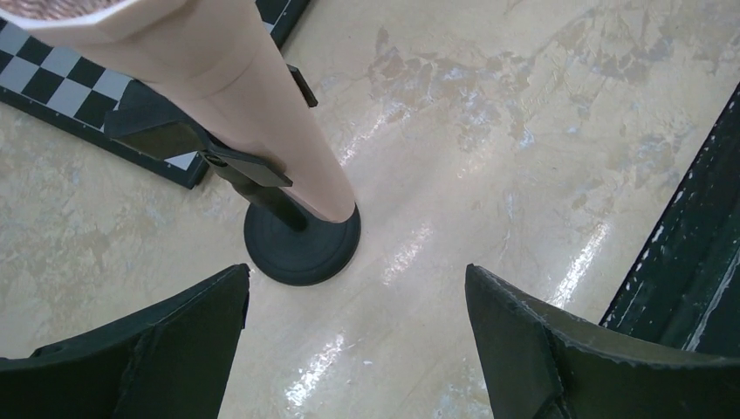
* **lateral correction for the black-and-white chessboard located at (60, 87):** Left 0.325 metres
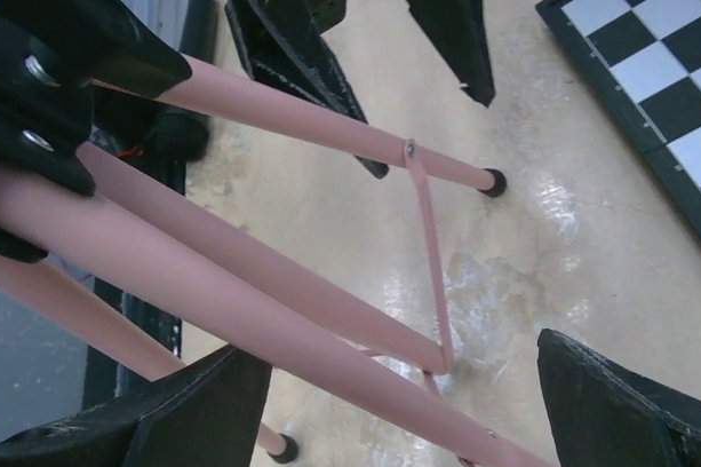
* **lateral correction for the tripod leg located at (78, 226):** Left 0.070 metres
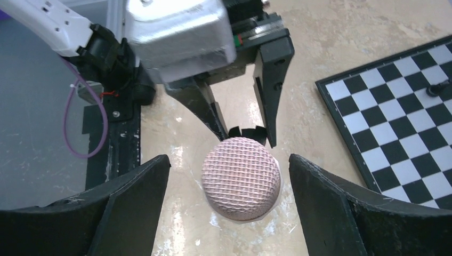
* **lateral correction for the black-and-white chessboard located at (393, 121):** Right 0.299 metres
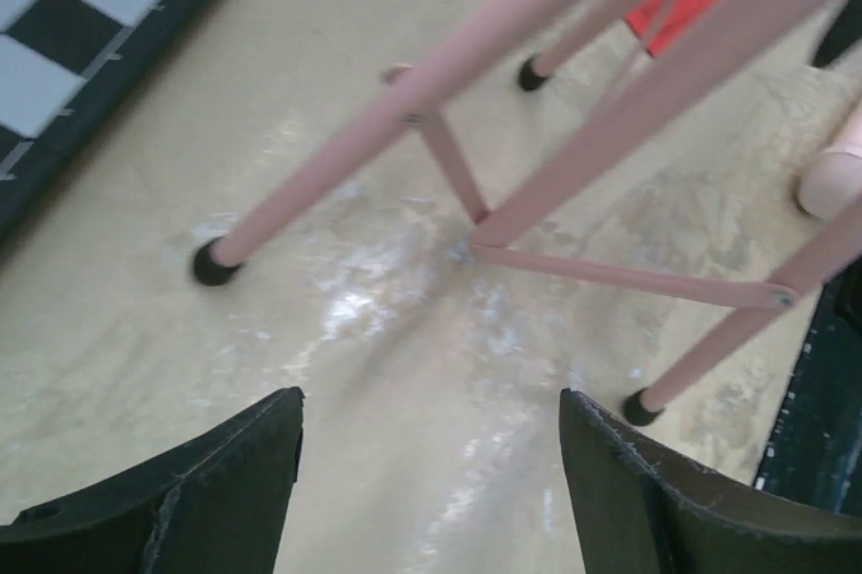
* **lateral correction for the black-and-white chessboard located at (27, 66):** Left 0.178 metres
